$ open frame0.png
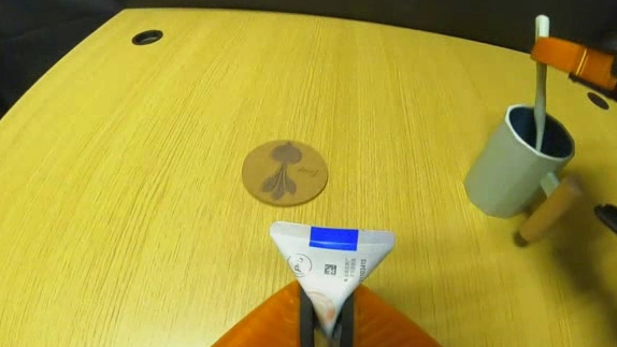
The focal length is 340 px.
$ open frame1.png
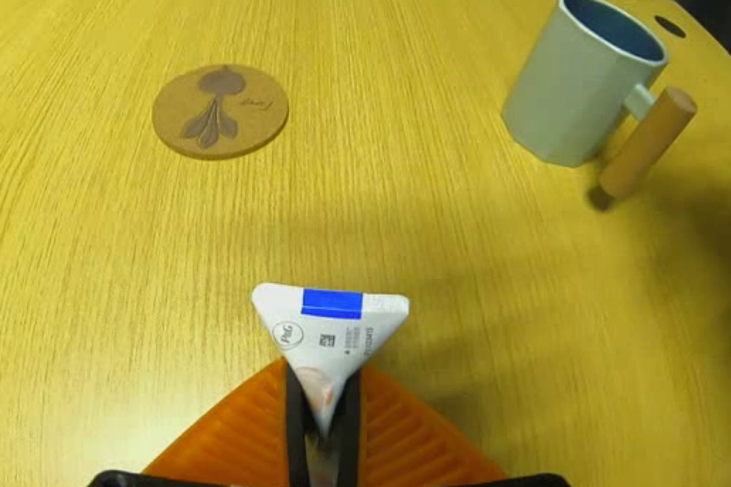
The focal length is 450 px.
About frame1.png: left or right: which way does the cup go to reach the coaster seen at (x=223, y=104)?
left

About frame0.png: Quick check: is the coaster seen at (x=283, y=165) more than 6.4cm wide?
Yes

